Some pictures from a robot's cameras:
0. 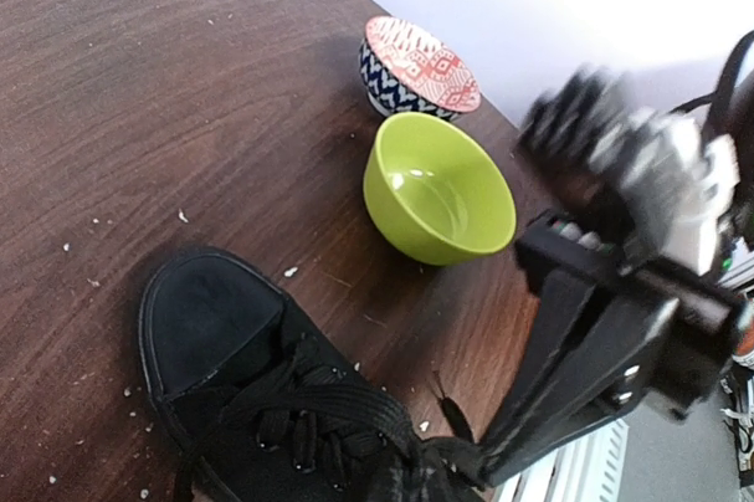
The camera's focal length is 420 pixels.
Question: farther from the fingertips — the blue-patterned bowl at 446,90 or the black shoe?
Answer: the blue-patterned bowl

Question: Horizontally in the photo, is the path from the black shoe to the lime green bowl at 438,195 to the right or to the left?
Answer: right

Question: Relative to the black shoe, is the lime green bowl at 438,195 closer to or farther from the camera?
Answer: farther

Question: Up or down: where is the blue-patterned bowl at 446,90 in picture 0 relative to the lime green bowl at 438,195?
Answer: up

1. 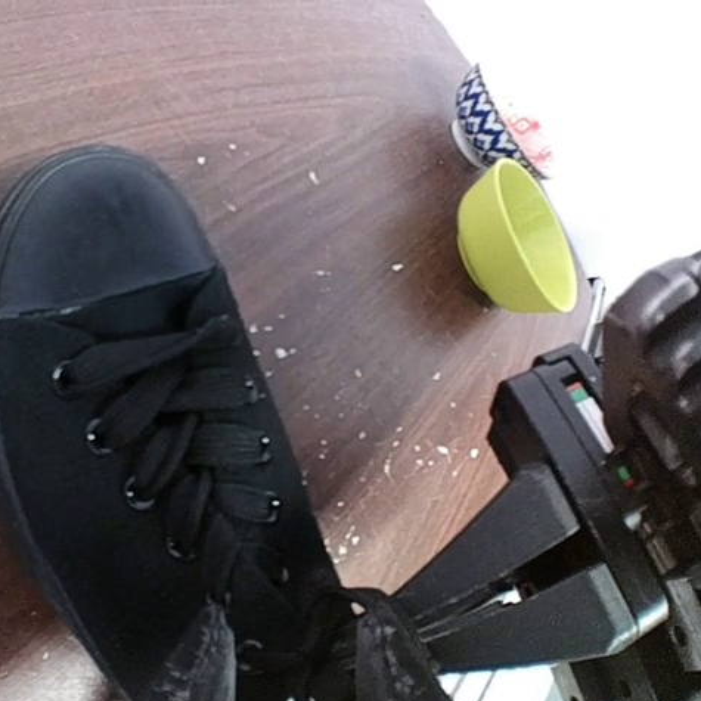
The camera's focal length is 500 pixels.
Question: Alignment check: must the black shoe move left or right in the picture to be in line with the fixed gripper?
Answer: right

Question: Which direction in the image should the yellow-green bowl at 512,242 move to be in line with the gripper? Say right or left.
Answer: left

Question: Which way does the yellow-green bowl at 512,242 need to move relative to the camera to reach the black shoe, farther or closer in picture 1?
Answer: closer

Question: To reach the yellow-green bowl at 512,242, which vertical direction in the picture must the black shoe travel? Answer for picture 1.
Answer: up

